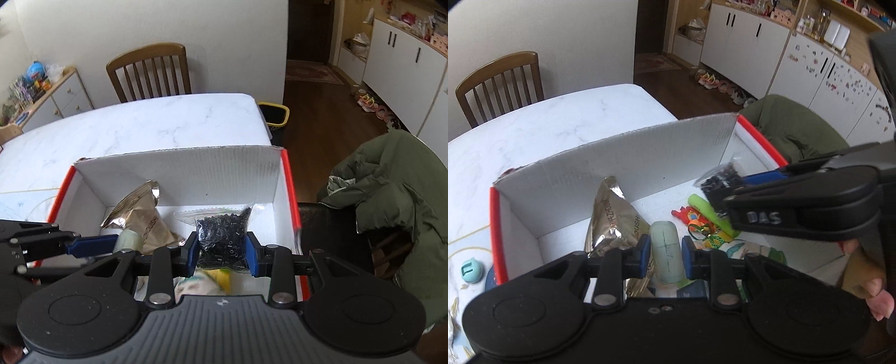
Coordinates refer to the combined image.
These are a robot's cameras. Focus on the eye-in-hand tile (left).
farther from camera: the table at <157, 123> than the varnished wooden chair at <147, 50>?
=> no
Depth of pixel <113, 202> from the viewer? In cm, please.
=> ~30.4 cm
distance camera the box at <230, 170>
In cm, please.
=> ~24.6 cm
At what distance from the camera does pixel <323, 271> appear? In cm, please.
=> ~6.8 cm
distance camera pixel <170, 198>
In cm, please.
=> ~29.3 cm
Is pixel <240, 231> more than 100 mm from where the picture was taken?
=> yes
